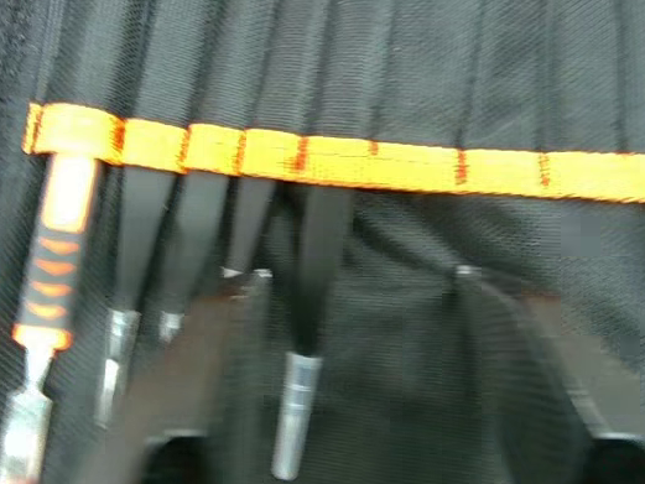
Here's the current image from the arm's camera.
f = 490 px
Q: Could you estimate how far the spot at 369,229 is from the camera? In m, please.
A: Approximately 0.097 m.
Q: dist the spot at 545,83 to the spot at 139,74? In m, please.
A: My estimate is 0.088 m.
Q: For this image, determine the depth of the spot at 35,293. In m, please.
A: About 0.091 m from the camera.
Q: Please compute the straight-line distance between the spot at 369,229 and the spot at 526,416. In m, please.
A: I get 0.043 m.
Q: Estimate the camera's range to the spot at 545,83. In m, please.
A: It's 0.104 m away.
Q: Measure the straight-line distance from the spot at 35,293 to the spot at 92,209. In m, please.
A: 0.019 m or so.
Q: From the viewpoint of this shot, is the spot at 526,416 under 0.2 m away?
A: Yes.
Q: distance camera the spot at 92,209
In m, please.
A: 0.096 m or so.
